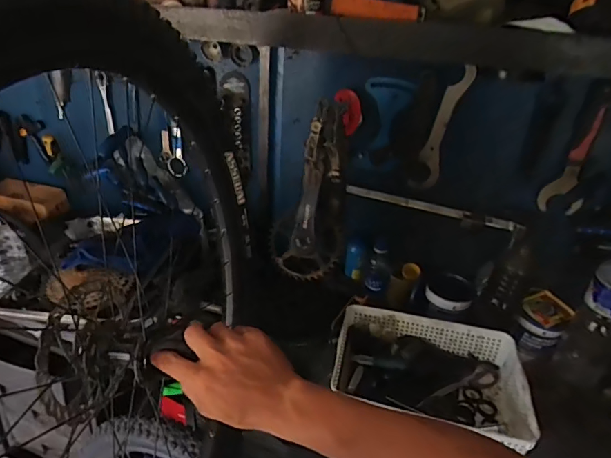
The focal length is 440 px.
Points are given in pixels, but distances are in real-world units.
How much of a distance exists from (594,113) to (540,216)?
0.712ft

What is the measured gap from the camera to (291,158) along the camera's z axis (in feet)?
3.36

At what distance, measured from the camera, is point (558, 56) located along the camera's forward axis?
60.0 centimetres

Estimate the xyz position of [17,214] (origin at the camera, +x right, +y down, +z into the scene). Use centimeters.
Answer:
(-84.7, -4.2, 124.4)

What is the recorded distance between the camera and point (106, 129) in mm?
1100

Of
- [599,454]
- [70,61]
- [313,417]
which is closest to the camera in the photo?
[70,61]

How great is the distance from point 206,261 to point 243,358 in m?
0.68

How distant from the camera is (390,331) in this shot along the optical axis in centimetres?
93.4

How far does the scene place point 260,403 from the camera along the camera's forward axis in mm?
421

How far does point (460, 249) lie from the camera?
39.03 inches

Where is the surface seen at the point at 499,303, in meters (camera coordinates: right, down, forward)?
(0.383, 0.149, 0.890)

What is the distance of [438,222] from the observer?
0.98 meters

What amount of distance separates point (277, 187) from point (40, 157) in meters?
0.71

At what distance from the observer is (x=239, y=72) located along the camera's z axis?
0.94 metres

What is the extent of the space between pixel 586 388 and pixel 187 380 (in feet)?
2.71

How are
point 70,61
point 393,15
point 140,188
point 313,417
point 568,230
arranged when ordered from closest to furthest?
point 70,61, point 313,417, point 393,15, point 568,230, point 140,188

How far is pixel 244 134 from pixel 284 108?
113 millimetres

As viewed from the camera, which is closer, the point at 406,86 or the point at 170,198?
the point at 406,86

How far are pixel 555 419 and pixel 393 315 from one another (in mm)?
346

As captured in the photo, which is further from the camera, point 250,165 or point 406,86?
point 250,165

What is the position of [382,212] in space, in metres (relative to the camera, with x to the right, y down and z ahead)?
(0.173, -0.038, 1.001)

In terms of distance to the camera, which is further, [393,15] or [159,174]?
[159,174]

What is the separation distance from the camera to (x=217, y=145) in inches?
25.72
